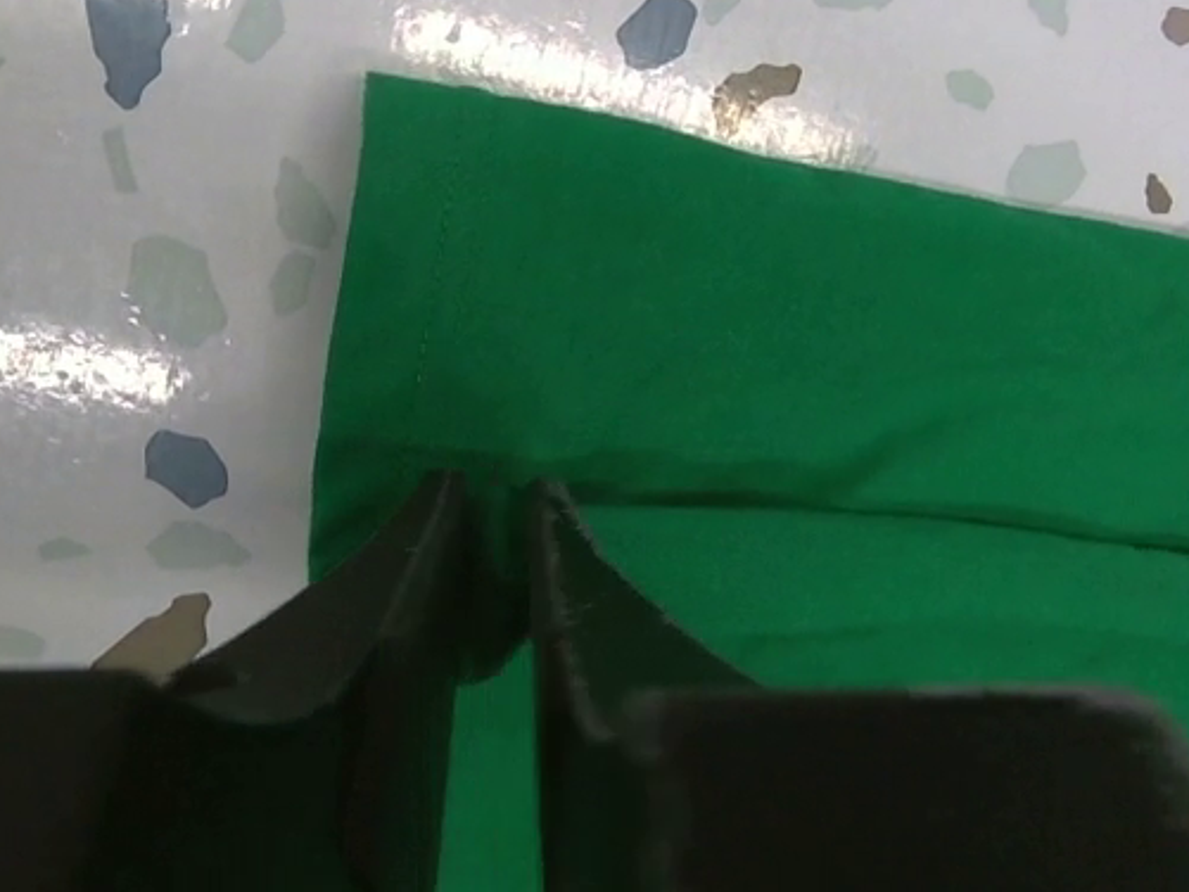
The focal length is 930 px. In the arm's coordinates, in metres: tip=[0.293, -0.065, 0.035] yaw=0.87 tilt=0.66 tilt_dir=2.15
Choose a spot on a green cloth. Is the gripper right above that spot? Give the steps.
Green cloth: at (793, 314)
Where the gripper would land: (475, 453)
Error right in the image ≈ 0.061 m
Error up in the image ≈ 0.024 m
Image right, in the arm's axes = (cos(yaw), sin(yaw)) = (cos(0.87), sin(0.87)) = (0.645, 0.764)
Image up, in the arm's axes = (-sin(yaw), cos(yaw)) = (-0.764, 0.645)
Move = error right · image right + error up · image up = 0.061 · (0.645, 0.764) + 0.024 · (-0.764, 0.645) = (0.021, 0.062) m
New position = tip + move = (0.293, -0.065) + (0.021, 0.062) = (0.314, -0.003) m
Length of the move = √(0.021² + 0.062²) = 0.065 m
Lined up (within 0.02 m)? 0.065 ≥ 0.02, so no
